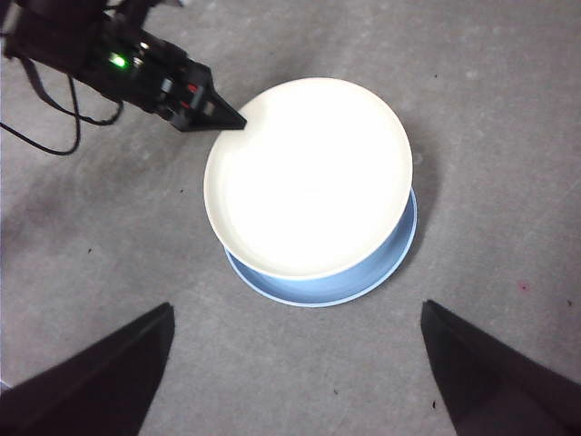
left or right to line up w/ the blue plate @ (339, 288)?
Right.
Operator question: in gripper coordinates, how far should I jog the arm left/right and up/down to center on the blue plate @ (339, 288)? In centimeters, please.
Right by 4.0 cm and down by 13.4 cm.
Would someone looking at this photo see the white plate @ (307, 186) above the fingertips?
Yes.
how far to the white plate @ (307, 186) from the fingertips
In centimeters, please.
28.5 cm.
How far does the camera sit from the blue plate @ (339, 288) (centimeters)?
39.2 cm.
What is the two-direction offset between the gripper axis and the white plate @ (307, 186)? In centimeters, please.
Right by 0.9 cm and down by 4.6 cm.
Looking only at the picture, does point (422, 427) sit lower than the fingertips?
Yes.
